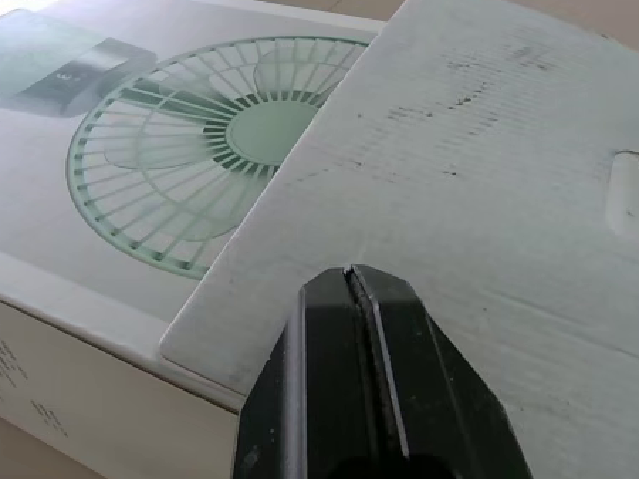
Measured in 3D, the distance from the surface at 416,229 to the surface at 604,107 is 7.2cm.
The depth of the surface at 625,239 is 11.4cm.
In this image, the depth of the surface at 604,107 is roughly 14.7cm.
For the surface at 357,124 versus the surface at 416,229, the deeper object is the surface at 357,124.
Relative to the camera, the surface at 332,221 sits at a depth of 11.7cm.
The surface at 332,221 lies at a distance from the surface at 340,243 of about 0.6cm.
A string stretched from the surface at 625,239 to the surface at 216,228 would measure 8.6cm.
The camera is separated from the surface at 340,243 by 11.4cm.
